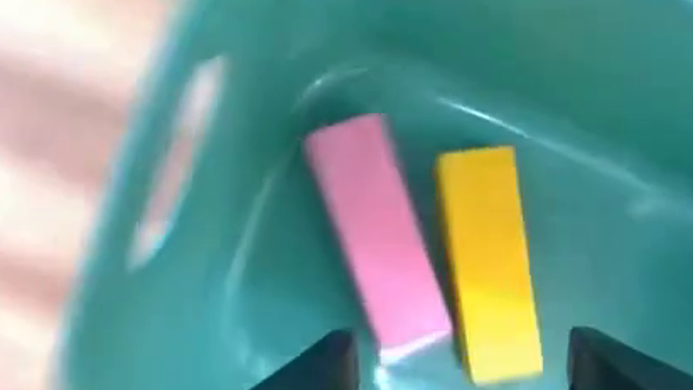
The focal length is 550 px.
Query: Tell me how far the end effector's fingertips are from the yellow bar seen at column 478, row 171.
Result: Around 0.078 metres to the yellow bar seen at column 478, row 171.
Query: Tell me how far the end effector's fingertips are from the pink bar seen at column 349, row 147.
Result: Around 0.081 metres to the pink bar seen at column 349, row 147.
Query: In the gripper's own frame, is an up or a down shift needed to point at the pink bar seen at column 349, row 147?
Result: For pointing at the pink bar seen at column 349, row 147, the required vertical shift in the tool frame is up.
